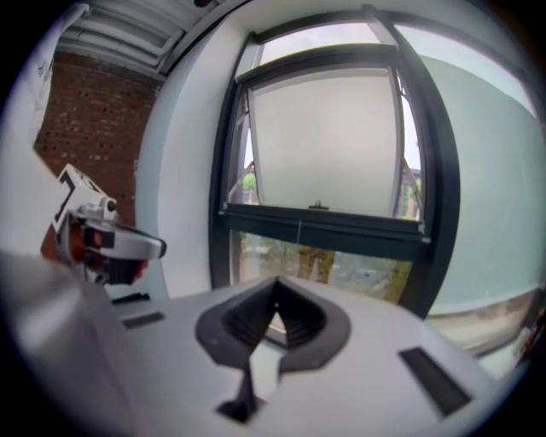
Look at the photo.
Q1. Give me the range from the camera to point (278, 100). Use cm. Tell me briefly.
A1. The camera is 59.7 centimetres from point (278, 100).

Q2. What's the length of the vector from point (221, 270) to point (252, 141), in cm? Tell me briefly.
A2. ~79.5 centimetres

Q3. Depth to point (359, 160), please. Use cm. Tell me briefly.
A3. Around 54.4 centimetres.

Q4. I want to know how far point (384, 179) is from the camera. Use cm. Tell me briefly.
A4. Its depth is about 51.5 centimetres.

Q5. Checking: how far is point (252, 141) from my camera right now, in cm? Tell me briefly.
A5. About 72.2 centimetres from the camera.

